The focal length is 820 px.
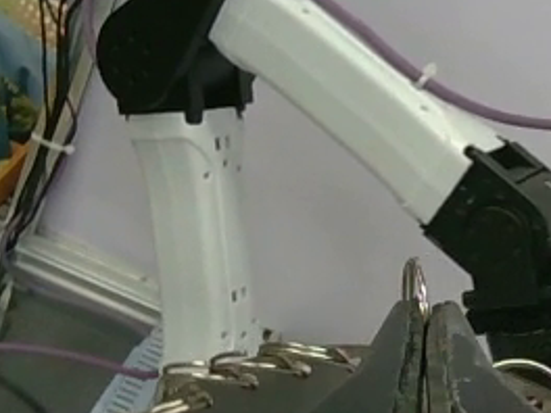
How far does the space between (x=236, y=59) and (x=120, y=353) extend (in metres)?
0.438

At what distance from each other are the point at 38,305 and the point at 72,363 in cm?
10.2

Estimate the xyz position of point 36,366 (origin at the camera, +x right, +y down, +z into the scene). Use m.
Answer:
(-0.206, 0.141, 0.768)

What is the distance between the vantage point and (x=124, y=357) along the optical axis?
846 mm

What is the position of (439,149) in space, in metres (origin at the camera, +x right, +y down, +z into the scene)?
(0.089, -0.031, 0.440)

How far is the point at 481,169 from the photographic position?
0.427m

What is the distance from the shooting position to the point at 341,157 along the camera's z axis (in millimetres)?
839

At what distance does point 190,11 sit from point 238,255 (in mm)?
165

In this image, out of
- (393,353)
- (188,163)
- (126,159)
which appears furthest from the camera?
(126,159)

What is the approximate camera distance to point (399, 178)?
1.496 ft

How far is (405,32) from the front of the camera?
776mm

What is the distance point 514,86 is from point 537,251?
39.8 cm

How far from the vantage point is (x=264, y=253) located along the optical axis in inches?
35.36

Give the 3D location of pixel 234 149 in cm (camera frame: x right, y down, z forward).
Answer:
(-2.5, -3.8, 56.4)

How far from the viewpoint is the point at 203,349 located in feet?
1.847

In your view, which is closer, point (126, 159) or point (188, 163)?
point (188, 163)

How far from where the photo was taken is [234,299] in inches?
22.19

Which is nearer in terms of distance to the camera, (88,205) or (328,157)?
(328,157)

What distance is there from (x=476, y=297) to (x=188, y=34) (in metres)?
0.229

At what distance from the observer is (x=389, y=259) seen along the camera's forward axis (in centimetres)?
87.2

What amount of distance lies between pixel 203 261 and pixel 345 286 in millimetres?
365

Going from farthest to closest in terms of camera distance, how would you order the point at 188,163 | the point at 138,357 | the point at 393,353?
the point at 138,357
the point at 188,163
the point at 393,353
